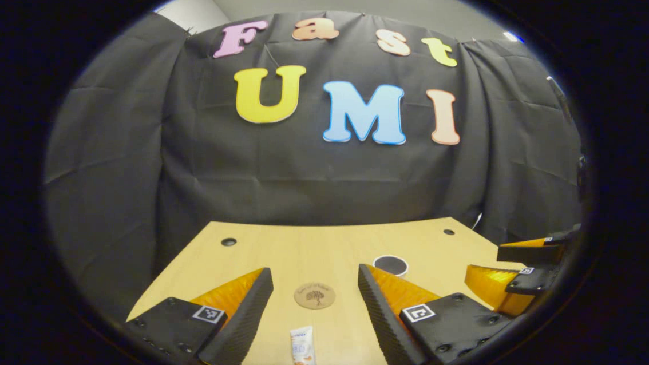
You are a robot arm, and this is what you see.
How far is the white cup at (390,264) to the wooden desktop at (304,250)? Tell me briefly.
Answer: It comes to 30.7 cm.
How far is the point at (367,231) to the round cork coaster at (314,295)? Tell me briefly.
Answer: It comes to 42.6 cm.
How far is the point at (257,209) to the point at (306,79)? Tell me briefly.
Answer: It comes to 78.6 cm.
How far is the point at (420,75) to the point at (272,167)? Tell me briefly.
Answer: It comes to 102.2 cm.
